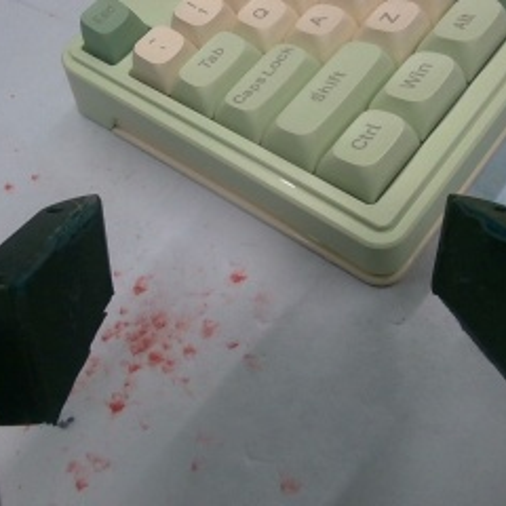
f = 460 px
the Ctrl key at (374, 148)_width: 2.3 cm
